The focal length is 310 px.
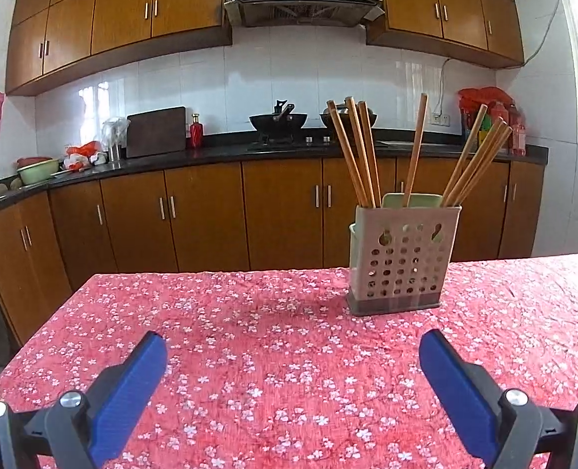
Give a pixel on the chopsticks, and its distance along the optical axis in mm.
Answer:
(362, 148), 278 mm

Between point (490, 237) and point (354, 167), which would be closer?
point (354, 167)

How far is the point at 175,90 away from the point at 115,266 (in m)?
1.193

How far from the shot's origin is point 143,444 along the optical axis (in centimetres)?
19.4

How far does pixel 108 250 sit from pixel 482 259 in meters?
2.270

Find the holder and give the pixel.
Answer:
(403, 259)

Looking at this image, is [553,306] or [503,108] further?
[503,108]

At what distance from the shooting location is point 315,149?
1.426 metres

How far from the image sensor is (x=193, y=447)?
199 mm

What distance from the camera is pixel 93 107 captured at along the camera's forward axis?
1.765 m

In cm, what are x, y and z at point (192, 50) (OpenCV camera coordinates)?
(-64.9, -123.9, 171.9)

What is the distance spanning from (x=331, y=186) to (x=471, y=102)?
136.0cm

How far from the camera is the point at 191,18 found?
1.328 meters

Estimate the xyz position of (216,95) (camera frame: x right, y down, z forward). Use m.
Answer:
(-0.478, -0.919, 1.830)

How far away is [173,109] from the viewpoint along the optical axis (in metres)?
1.790

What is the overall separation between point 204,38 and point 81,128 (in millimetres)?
1127

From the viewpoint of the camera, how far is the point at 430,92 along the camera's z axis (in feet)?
6.207

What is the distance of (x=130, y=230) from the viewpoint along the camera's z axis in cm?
147.7

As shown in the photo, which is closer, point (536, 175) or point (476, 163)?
point (476, 163)
